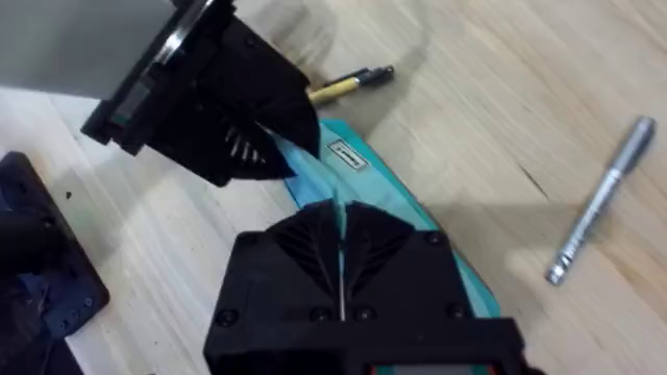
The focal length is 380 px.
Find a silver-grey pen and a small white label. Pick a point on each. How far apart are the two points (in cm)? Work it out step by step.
Silver-grey pen: pixel (633, 147), depth ~ 28.5 cm
Small white label: pixel (339, 147), depth ~ 29.6 cm
Difference across the image ~ 22.0 cm
Depth difference = 29.6 - 28.5 = 1.1 cm
Distance = sqrt(difference across the image**2 + depth difference**2) = sqrt(22.0**2 + 1.1**2) = 22.0 cm
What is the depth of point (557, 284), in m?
0.30
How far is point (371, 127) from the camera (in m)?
0.34
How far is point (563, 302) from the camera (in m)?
0.29
